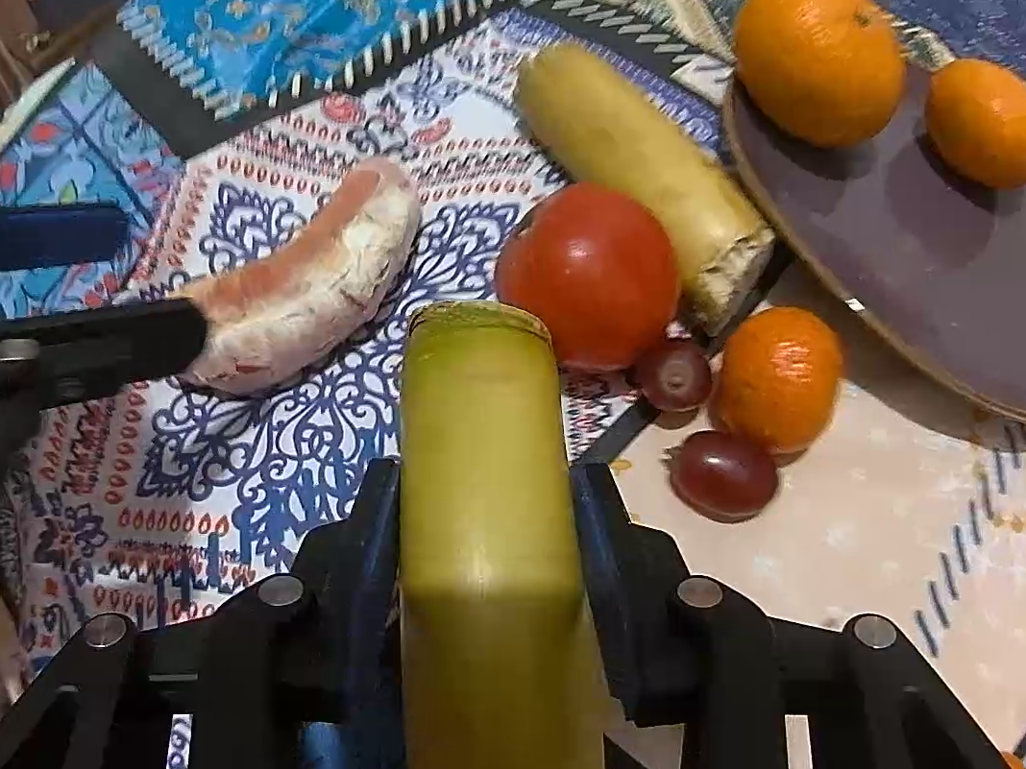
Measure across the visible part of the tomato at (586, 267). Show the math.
Physical size ≈ 4.5 cm
Opposite edges: (532, 209), (656, 343)
Size in pixels = √((656 − 532)² + (343 − 209)²) = 183 px
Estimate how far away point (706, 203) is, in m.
0.15
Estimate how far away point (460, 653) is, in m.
0.09
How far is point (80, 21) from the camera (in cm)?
69.6
